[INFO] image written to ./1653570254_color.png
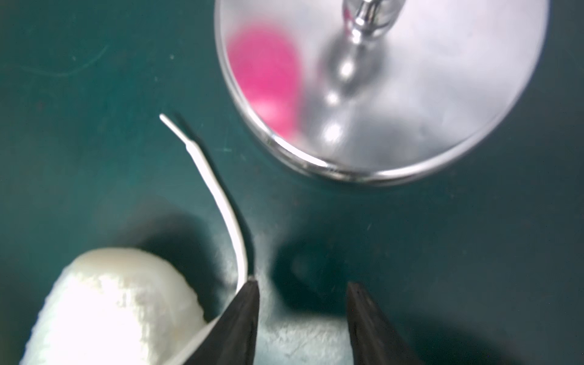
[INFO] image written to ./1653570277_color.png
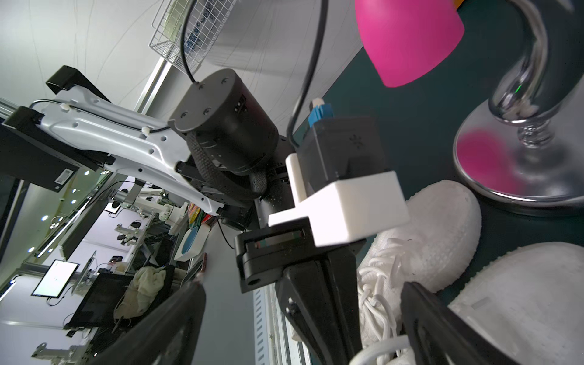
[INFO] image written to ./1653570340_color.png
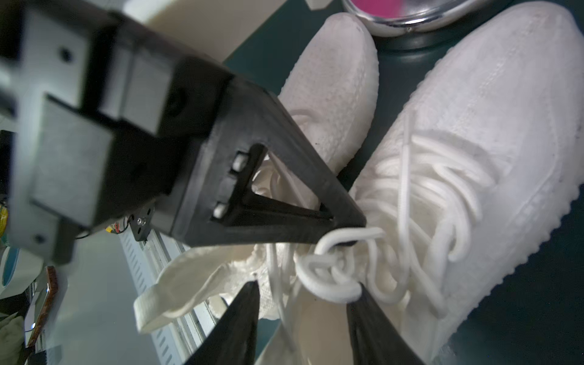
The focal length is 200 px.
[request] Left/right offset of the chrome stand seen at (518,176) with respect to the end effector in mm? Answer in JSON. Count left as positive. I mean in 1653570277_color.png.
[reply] {"left_mm": -222}
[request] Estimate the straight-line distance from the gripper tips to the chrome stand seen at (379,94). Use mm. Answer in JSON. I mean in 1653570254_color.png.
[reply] {"answer_mm": 95}
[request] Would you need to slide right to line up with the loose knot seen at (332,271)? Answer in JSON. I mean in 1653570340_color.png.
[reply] {"answer": true}
